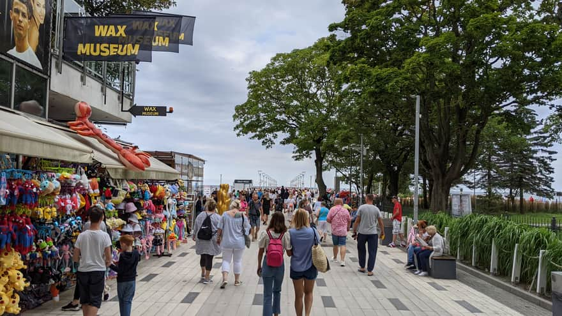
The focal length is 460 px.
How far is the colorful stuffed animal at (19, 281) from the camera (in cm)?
603.9
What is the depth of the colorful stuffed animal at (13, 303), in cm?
599.6
